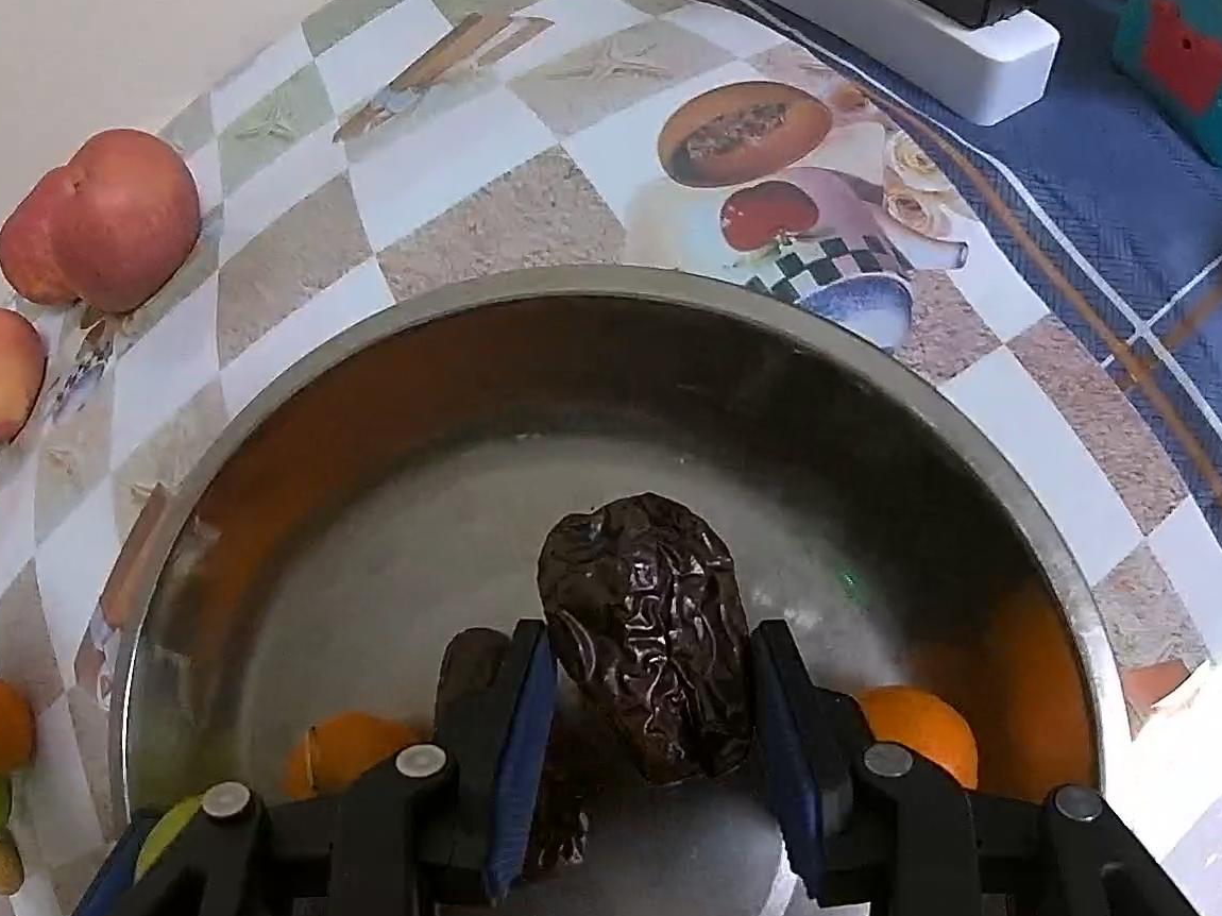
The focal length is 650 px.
<question>Any idea how wide the wrinkled dark fruit at (633, 578) is?</question>
<answer>~3.3 cm</answer>
